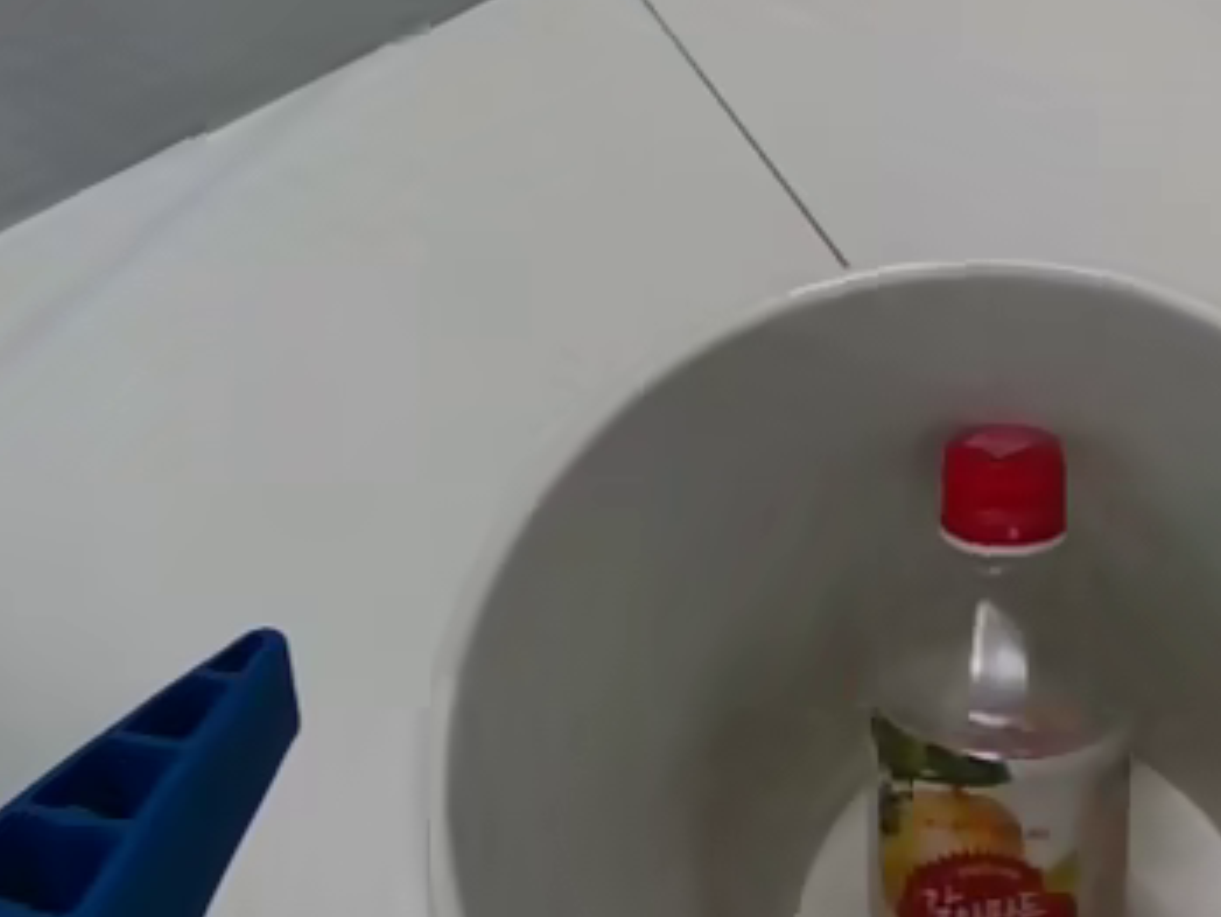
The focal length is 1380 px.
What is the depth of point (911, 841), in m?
0.340
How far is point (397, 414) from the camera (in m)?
0.632
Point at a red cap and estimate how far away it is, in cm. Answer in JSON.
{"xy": [998, 481], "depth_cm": 34.2}
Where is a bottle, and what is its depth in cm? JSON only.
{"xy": [998, 792], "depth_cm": 32.9}
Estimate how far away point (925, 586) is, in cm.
35.8
